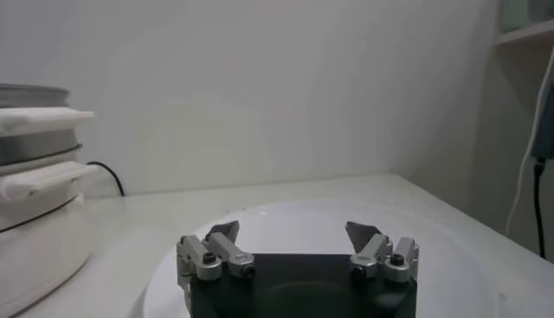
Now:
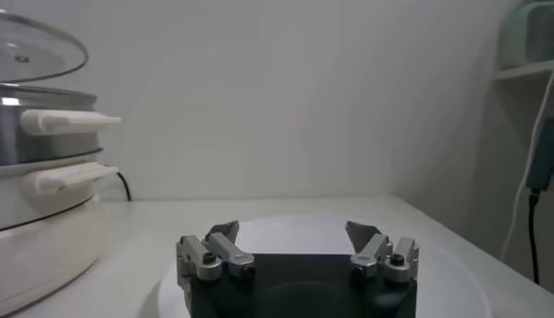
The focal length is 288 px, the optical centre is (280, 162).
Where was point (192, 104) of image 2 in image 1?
[178, 92]
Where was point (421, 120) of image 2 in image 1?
[419, 93]
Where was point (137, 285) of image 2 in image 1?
[128, 286]
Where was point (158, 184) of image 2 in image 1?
[150, 177]
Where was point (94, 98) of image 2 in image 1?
[64, 91]
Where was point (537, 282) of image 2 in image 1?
[543, 256]
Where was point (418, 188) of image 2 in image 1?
[418, 164]
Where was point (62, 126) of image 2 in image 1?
[23, 126]
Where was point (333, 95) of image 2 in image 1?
[325, 72]
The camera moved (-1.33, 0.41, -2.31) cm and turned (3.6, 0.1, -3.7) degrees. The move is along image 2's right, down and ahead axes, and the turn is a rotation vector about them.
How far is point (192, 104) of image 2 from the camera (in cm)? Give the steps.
Same point in image 1: (178, 92)
Lens distortion: small
Corrected for the turn = (178, 92) rotated by (-3.6, -0.1, 3.7) degrees = (183, 105)
Disparity in x = 183 − 192 = -9 px, too small to triangulate
Depth ≈ 64.4 cm
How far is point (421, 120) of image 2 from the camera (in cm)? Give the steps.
Same point in image 1: (419, 93)
Lens distortion: small
Corrected for the turn = (419, 93) rotated by (-3.6, -0.1, 3.7) degrees = (420, 121)
Disparity in x = 420 − 421 = -1 px, too small to triangulate
Depth ≈ 66.9 cm
